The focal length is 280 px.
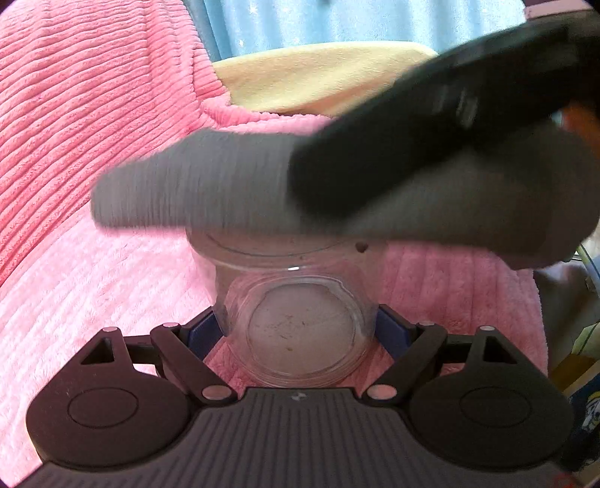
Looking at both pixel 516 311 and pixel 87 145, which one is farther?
pixel 87 145

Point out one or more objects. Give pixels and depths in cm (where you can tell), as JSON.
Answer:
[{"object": "pink blanket", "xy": [94, 262], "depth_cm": 22.4}, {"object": "clear container", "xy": [297, 319]}]

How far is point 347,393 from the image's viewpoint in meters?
0.061

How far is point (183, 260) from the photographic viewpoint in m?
0.211

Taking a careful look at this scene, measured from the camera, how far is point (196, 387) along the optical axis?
0.203ft

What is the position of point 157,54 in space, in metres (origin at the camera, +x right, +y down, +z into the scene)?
(-0.268, -0.356, 0.370)

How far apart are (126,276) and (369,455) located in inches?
9.11

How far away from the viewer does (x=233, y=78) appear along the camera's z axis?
50.8 cm

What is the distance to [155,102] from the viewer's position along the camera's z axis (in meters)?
0.409

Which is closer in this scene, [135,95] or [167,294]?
[167,294]

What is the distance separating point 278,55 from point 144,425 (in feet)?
1.914

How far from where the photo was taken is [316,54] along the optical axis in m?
0.426

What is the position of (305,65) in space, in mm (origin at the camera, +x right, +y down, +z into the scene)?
(5, -345, 447)

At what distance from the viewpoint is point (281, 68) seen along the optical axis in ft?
1.541

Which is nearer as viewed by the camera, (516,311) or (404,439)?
(404,439)

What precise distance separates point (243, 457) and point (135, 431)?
0.024 meters

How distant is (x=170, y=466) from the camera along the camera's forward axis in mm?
35

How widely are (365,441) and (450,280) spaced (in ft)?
0.495
